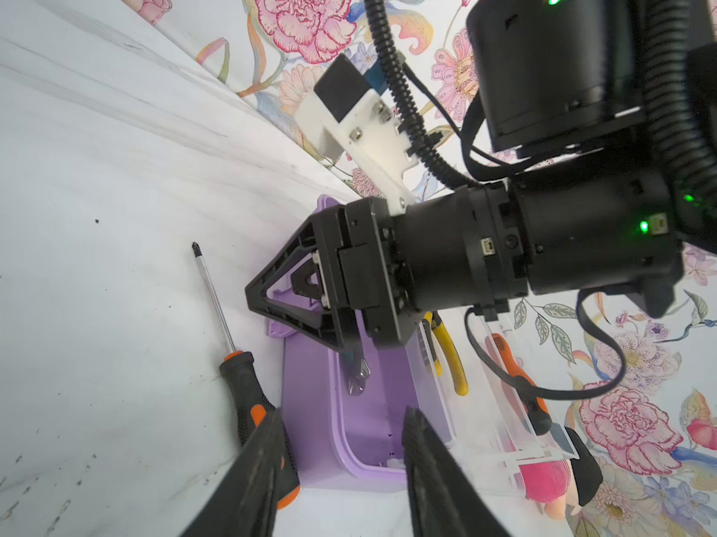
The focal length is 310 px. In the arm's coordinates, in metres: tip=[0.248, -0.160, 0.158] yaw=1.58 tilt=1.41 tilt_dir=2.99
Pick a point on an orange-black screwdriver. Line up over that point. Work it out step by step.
Orange-black screwdriver: at (249, 395)
Spot straight below the gripper: (139, 526)
Offset right in the image ≈ 0.034 m
Offset up in the image ≈ 0.069 m
Image right, in the arm's axes = (cos(yaw), sin(yaw)) = (cos(1.58), sin(1.58)) = (-0.009, 1.000)
Image up, in the arm's axes = (-sin(yaw), cos(yaw)) = (-1.000, -0.009)
Move = offset right × image right + offset up × image up = 0.034 × (-0.009, 1.000) + 0.069 × (-1.000, -0.009) = (-0.069, 0.033) m
Target = tip + move = (0.248, -0.160) + (-0.069, 0.033) = (0.179, -0.127) m
Length of the move = √((-0.069)² + 0.033²) = 0.076 m
Lined up to begin with (within 0.02 m)? 0.076 ≥ 0.02, so no
